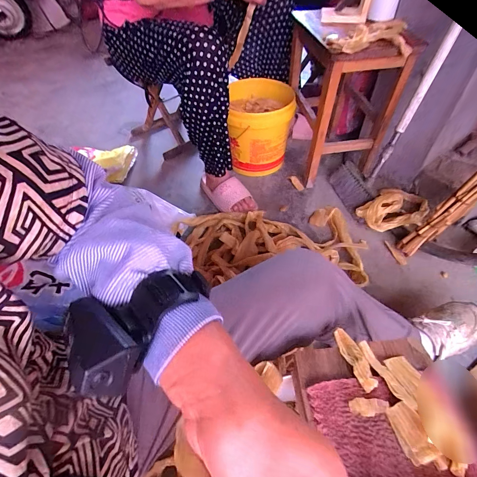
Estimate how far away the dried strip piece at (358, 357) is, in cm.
32.7
